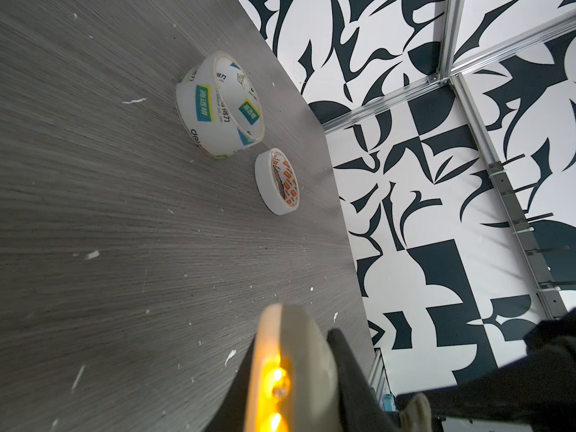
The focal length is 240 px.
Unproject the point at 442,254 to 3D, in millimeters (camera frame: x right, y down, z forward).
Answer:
(462, 107, 706)

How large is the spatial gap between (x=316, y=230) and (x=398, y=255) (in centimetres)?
39.1

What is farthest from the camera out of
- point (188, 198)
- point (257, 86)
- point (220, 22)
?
point (257, 86)

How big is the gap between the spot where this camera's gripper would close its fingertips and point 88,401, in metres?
0.116

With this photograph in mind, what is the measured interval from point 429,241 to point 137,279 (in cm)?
77.4

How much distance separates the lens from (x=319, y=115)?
84.9 centimetres

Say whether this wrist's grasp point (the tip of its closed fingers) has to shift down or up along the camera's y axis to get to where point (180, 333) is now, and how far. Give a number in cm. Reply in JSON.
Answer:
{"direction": "down", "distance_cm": 3.2}

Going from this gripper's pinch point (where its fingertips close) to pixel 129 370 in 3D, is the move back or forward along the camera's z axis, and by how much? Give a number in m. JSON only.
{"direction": "forward", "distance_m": 0.052}

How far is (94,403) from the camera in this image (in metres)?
0.132

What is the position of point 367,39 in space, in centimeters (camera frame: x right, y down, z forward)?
(20.8, -43.2, 60.8)

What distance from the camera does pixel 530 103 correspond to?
65.3 centimetres

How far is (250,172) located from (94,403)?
0.249m

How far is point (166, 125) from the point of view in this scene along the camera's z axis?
0.215m

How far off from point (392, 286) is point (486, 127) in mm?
531

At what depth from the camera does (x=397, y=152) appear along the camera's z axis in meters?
0.802

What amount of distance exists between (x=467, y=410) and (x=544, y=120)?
88.8cm

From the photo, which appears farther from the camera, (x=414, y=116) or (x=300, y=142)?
(x=414, y=116)

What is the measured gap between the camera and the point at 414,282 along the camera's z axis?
0.730 meters

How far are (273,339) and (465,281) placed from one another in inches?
31.77

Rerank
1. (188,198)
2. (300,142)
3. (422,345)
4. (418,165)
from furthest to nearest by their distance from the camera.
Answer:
(418,165)
(422,345)
(300,142)
(188,198)

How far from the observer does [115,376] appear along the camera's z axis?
142mm

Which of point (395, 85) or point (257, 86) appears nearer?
point (257, 86)

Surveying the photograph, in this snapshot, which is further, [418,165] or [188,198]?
[418,165]

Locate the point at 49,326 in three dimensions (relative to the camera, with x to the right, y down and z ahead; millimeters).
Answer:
(-115, 50, 123)

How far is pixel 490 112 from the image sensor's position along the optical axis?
0.694 m

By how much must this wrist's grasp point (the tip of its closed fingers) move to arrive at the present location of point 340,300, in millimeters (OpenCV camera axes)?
(117, 127, 446)

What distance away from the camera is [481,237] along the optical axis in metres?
0.668
